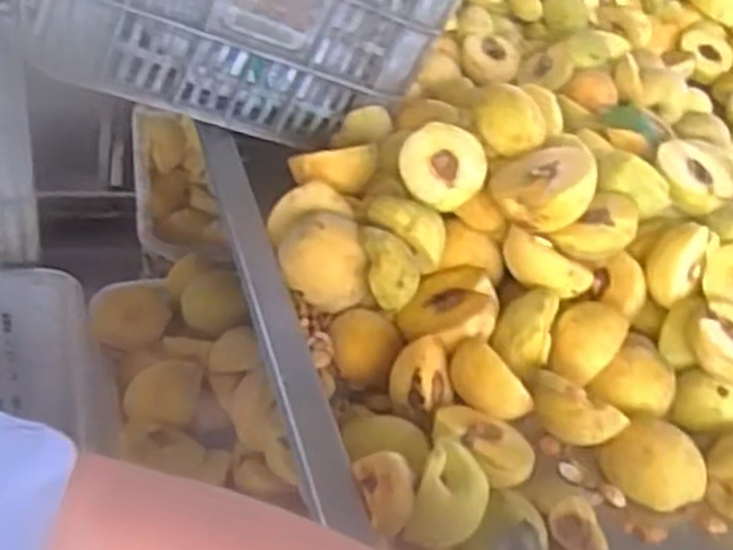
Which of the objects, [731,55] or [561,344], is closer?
[561,344]

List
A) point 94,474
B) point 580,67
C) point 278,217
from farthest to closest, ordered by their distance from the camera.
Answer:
point 580,67 → point 278,217 → point 94,474

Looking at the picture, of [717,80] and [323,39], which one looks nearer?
[323,39]

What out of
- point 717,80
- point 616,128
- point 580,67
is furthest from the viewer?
point 717,80

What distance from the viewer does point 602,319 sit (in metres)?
0.660

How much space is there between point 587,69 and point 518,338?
529 millimetres

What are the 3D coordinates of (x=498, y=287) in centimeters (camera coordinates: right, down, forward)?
(10.2, 1.0, 69.6)

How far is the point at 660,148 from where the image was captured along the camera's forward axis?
750 millimetres

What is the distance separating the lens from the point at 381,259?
638 mm

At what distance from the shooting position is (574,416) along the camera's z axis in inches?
23.21

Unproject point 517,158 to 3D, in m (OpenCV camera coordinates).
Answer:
(0.120, -0.093, 0.720)

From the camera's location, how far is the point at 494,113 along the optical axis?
72.3 centimetres

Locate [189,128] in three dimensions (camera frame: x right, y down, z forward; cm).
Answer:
(-20.9, -17.3, 105.7)

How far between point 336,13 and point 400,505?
0.467m

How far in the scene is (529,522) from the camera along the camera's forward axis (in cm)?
52.6

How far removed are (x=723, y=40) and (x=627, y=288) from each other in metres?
0.679

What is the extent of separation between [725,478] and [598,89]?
572 millimetres

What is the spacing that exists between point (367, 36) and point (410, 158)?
0.181 meters

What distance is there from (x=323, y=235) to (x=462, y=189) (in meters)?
0.114

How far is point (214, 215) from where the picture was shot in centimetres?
102.2

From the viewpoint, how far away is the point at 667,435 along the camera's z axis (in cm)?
61.0

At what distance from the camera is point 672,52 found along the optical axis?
1.172 metres

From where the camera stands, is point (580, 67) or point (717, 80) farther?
point (717, 80)
